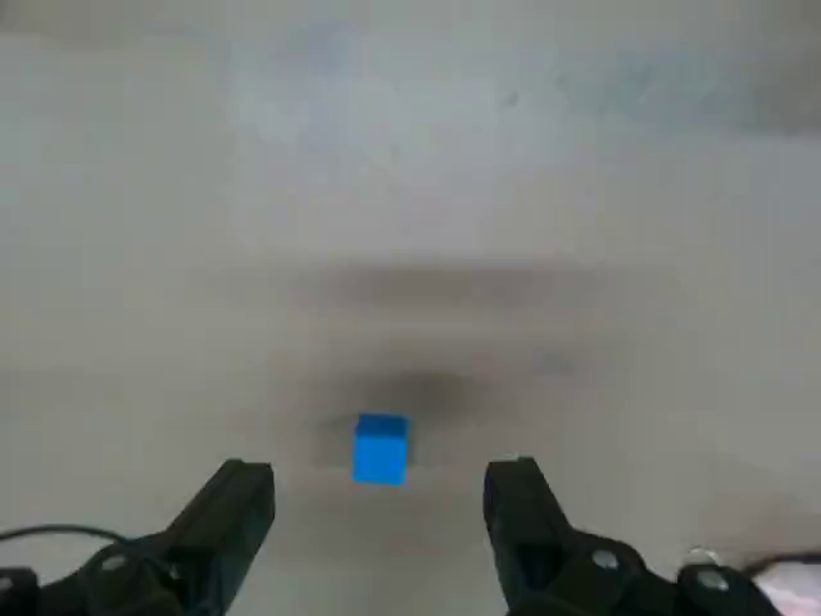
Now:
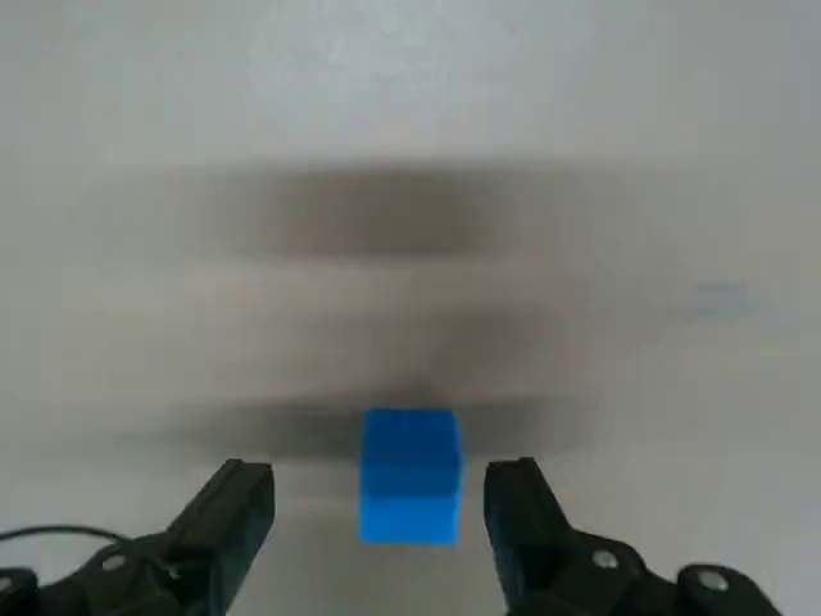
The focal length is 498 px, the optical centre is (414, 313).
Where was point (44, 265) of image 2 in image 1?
[204, 328]
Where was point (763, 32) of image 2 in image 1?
[549, 237]
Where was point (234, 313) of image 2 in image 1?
[295, 357]
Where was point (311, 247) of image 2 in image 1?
[337, 325]
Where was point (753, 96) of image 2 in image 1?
[549, 264]
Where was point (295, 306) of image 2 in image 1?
[327, 354]
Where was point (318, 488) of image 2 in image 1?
[331, 459]
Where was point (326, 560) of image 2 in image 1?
[331, 507]
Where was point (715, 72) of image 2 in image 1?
[529, 253]
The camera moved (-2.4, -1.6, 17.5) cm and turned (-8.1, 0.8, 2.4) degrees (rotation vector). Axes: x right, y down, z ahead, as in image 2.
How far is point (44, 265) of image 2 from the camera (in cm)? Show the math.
Match in image 1: (204, 328)
Lens distortion: small
Corrected for the turn = (204, 328) rotated by (8.1, -0.8, -2.4) degrees = (194, 266)
Disparity in x = 194 − 44 = 150 px
Pixels from centre = 194 − 414 = -220 px
Depth = (focal length × move right − pixels from centre × move ahead) ÷ disparity = (498 × (-2.4) − (-220) × 17.5) ÷ 150 = (-1195.2 − (-3850)) ÷ 150 = 2654.8 ÷ 150 = 17.7 cm
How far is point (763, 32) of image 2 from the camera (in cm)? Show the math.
Match in image 1: (549, 237)
Lens distortion: small
Corrected for the turn = (549, 237) rotated by (8.1, -0.8, -2.4) degrees = (541, 158)
Disparity in x = 541 − 763 = -222 px
Pixels from centre = 541 − 414 = 127 px
Depth = (focal length × move right − pixels from centre × move ahead) ÷ disparity = (498 × (-2.4) − 127 × 17.5) ÷ (-222) = (-1195.2 − 2222.5) ÷ (-222) = -3417.7 ÷ (-222) = 15.4 cm
